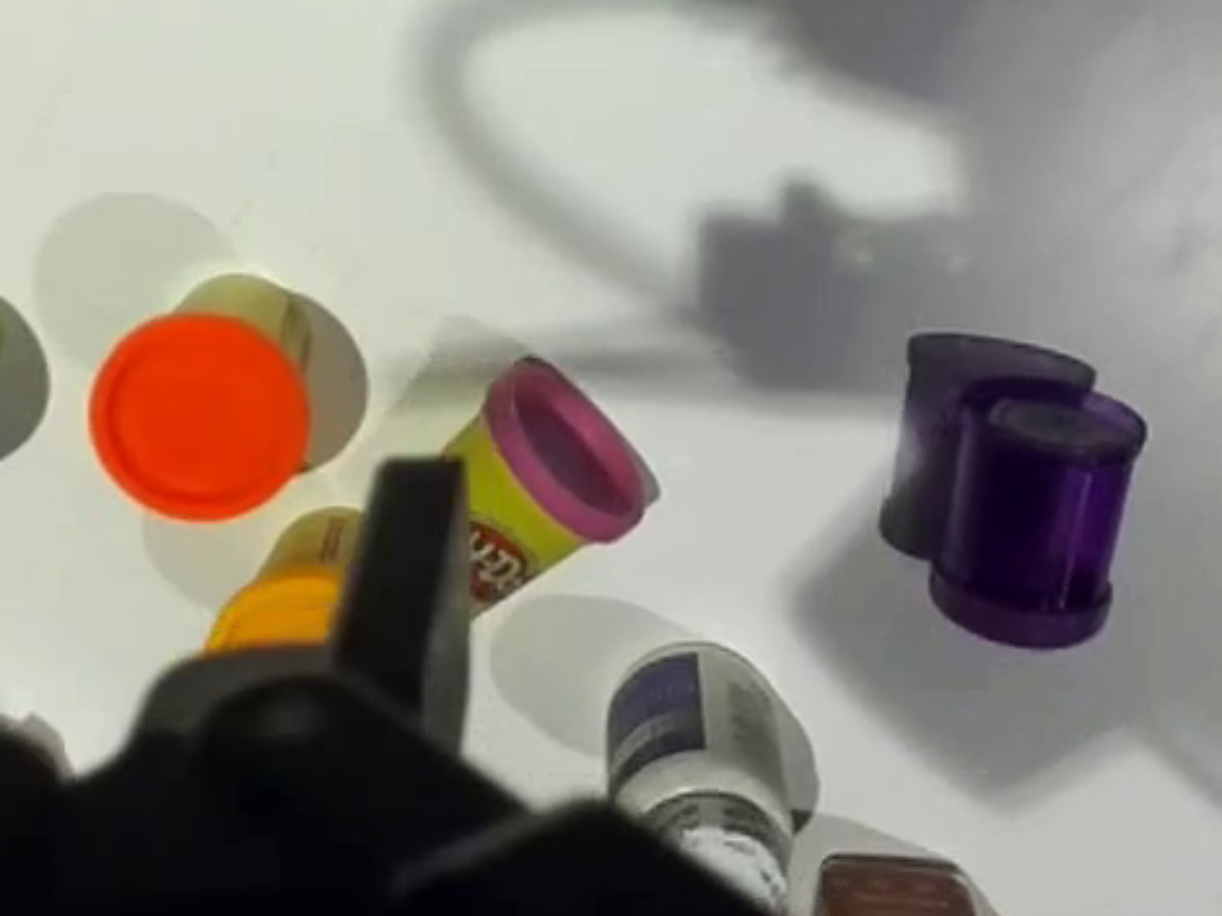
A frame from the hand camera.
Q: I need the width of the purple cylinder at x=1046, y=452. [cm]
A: 4 cm
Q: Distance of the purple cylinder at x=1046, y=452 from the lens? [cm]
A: 46 cm
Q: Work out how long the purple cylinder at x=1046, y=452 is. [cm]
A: 6 cm
